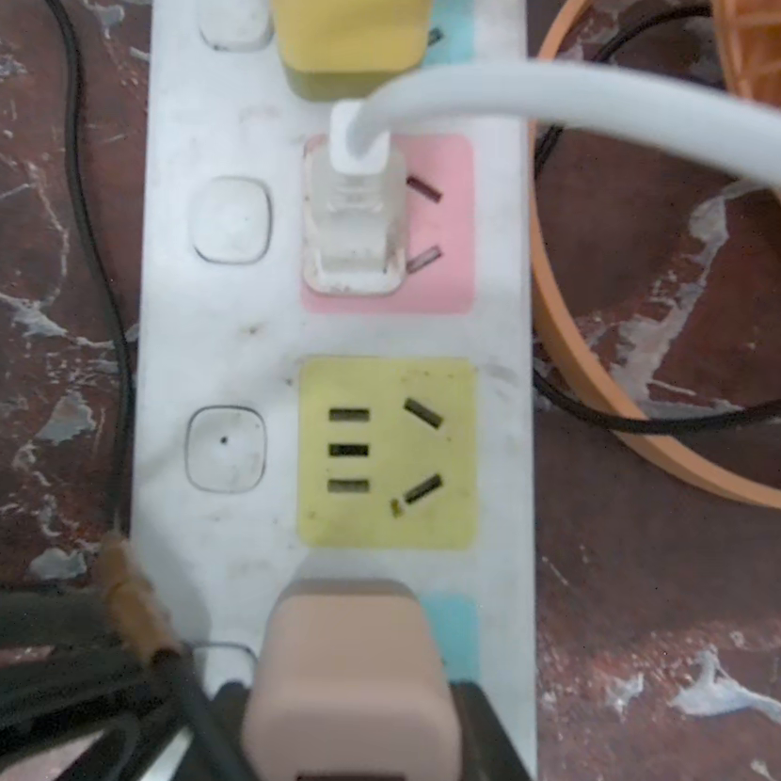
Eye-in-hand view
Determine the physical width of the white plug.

18mm

